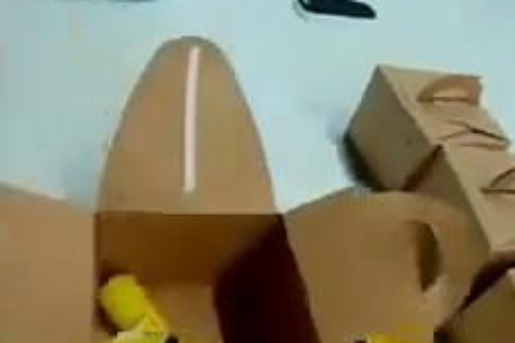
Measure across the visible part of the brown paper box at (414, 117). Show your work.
Actual size: about 12.3 cm
Edge pixels: (350, 145), (479, 90)
Size in pixels = sqrt((479 - 350)^2 + (145 - 90)^2) = 140 px
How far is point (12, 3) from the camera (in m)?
0.470
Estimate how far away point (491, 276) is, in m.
0.279
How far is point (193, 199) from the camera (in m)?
0.230
